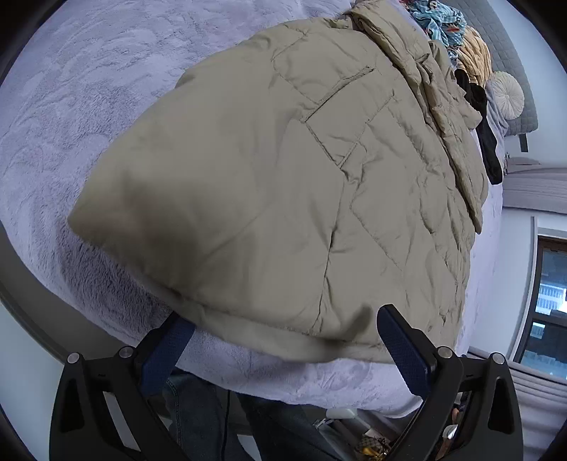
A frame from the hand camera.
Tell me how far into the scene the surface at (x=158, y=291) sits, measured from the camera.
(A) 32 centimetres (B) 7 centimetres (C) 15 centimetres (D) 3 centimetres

B

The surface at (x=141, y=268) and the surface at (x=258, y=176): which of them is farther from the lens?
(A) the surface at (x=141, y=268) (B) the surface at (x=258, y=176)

B

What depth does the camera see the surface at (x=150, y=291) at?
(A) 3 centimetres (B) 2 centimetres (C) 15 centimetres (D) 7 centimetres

D

